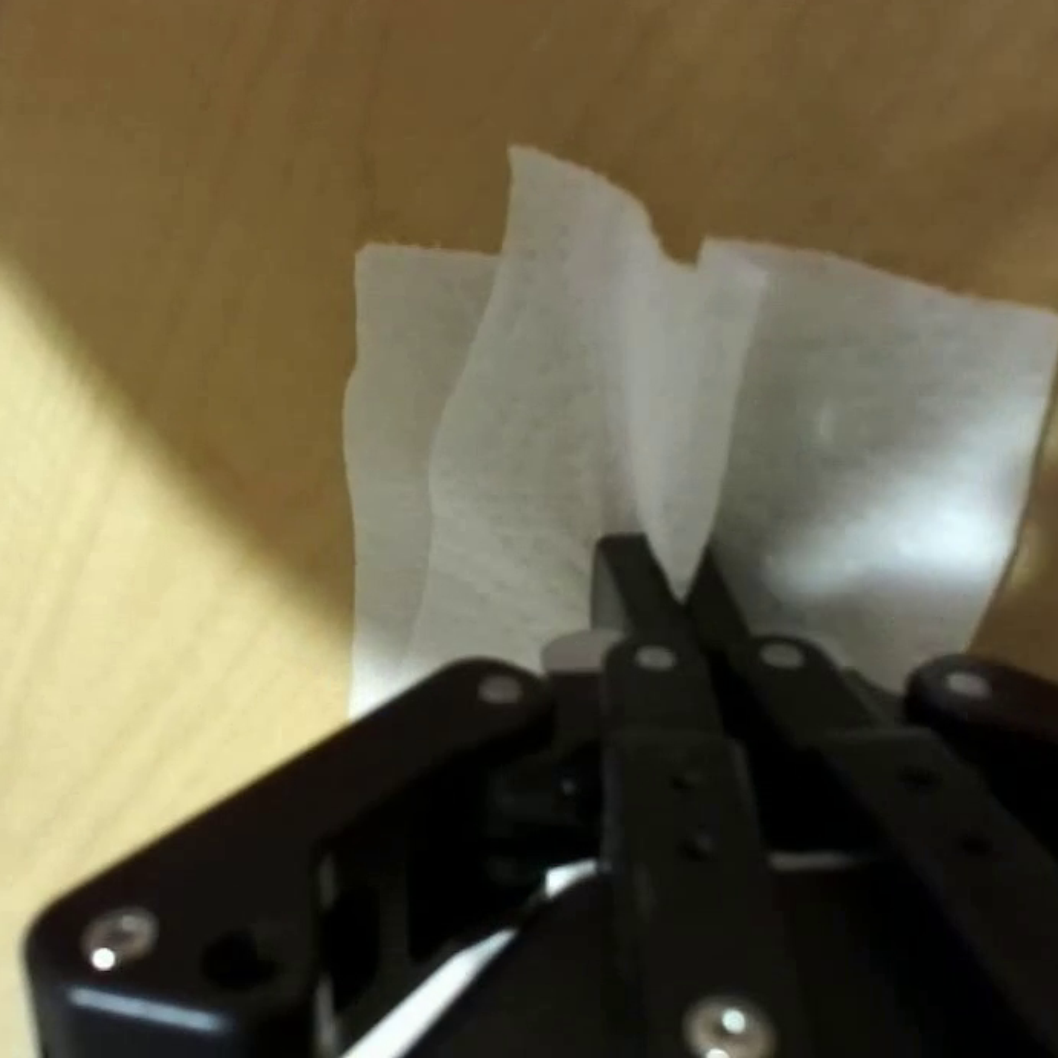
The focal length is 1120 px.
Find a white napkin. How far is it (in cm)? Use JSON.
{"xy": [763, 401], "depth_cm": 16.1}
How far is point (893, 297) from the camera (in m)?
0.149
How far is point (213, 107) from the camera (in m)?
0.216
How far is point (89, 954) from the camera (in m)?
0.084
